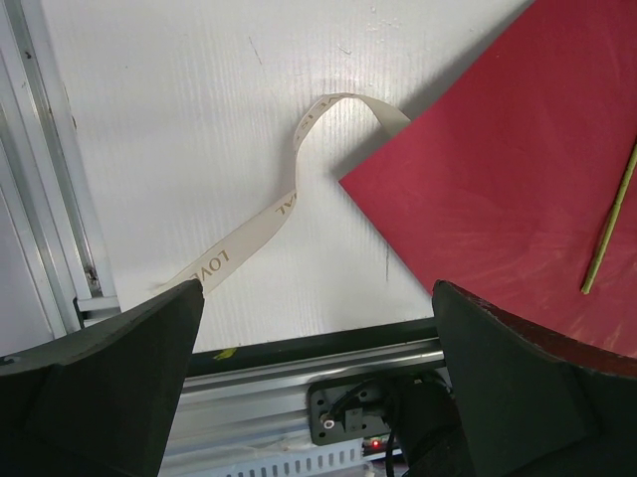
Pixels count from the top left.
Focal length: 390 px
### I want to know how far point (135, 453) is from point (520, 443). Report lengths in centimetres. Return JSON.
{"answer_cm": 9.1}

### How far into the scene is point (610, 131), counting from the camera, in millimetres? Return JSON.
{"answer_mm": 303}

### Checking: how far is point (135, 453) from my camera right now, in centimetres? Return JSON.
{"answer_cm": 9.7}

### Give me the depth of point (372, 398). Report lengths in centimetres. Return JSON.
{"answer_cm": 36.3}

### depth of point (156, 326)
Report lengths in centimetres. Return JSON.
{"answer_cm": 10.8}

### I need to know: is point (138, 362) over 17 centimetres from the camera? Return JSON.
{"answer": false}

